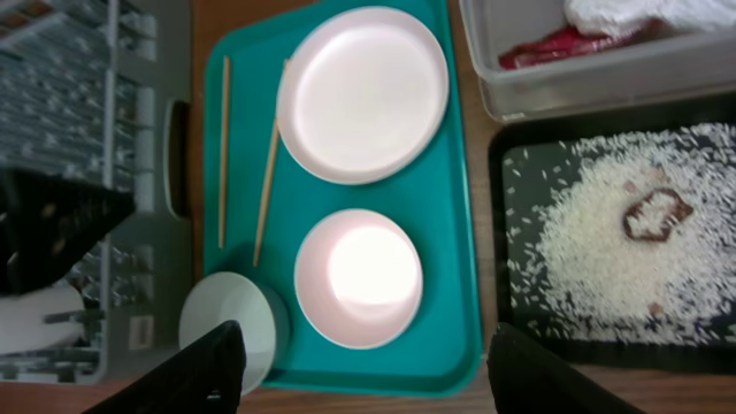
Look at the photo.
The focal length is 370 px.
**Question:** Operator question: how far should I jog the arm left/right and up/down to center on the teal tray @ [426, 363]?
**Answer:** 2.2 in to the right, 8.0 in down

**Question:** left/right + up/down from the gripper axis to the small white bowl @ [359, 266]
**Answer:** 0.3 in to the left, 5.2 in down

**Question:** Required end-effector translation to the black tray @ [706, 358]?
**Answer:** 9.7 in to the right, 5.6 in down, 5.1 in forward

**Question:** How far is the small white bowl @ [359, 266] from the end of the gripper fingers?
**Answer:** about 10.6 in

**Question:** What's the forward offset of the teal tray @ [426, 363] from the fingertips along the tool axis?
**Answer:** about 7.1 in

